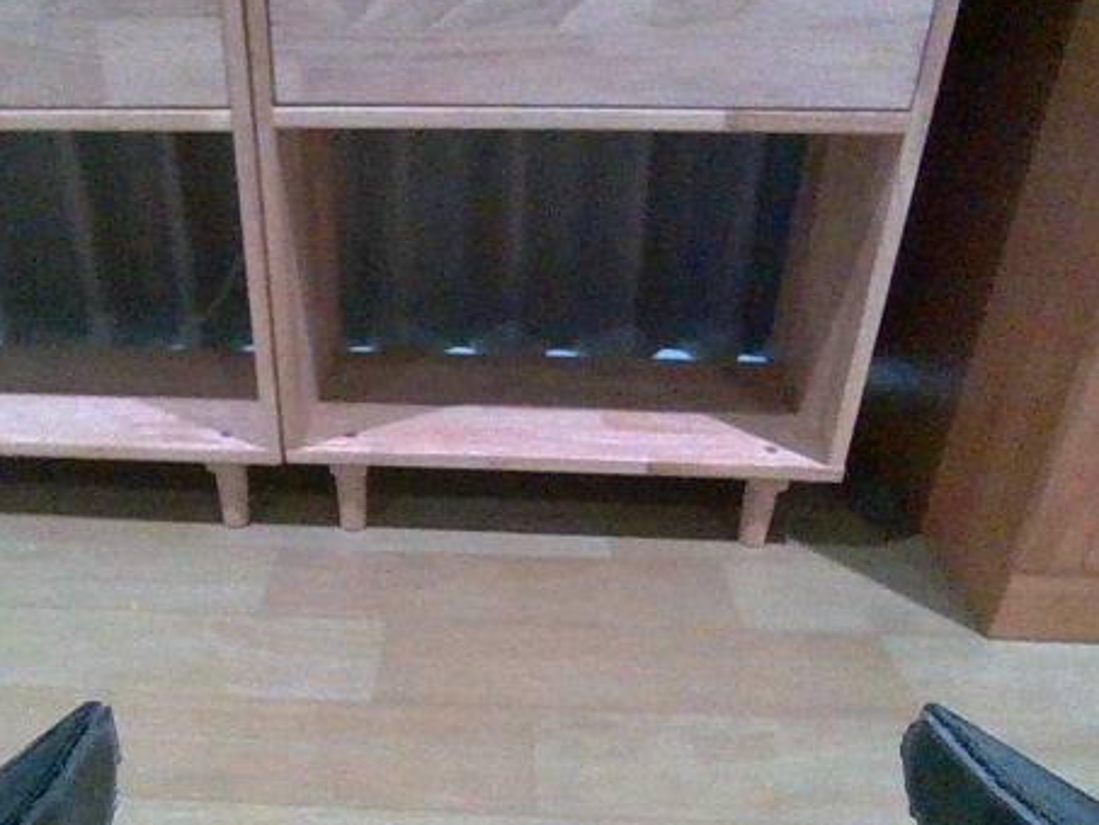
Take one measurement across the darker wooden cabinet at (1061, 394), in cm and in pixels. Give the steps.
Real span ≈ 52.2 cm
Edges: (1061, 61), (1061, 639)
Span in pixels = 639 − 61 = 578 px
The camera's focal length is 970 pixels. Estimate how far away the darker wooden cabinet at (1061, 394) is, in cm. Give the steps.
Depth = focal length × real span / span in pixels = 970 × 52.2 / 578 = 87.6 cm
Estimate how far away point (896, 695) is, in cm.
90.8
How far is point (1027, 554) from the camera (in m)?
0.89
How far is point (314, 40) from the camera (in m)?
0.81
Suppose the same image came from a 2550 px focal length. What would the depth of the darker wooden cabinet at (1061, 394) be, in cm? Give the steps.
Depth = focal length × real span / span in pixels = 2550 × 52.2 / 578 = 230.3 cm
